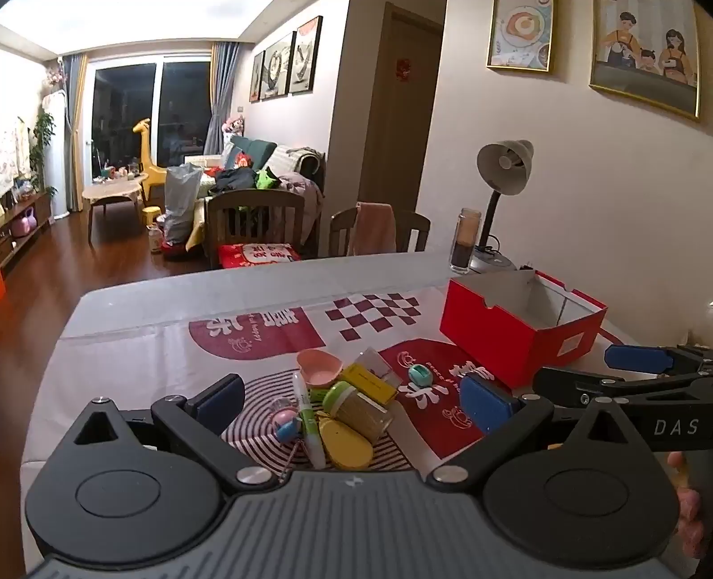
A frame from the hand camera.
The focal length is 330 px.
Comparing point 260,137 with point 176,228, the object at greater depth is point 260,137.
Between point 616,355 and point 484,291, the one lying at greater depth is point 484,291.
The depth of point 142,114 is 3461 mm.
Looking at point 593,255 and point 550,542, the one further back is point 593,255.
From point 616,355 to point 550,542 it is 222 mm.
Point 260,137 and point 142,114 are 1902 mm apart.
